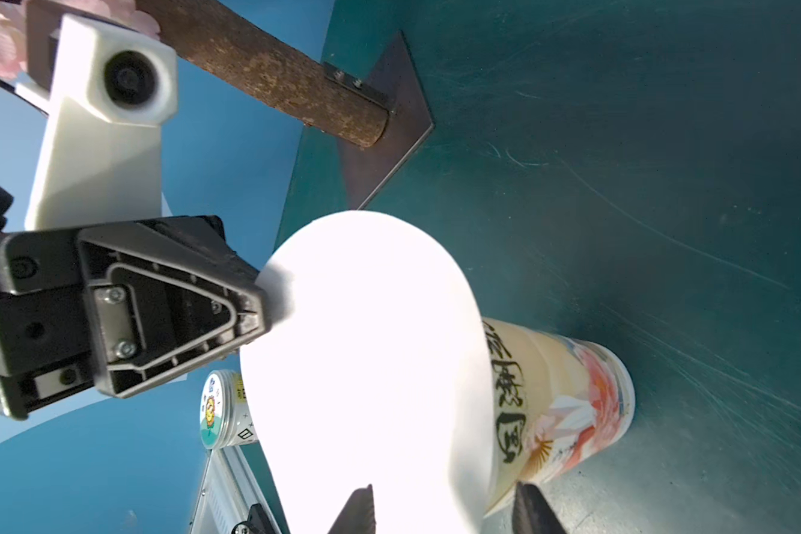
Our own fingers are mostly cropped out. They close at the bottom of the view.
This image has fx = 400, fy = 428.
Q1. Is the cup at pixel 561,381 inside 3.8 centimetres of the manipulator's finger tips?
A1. No.

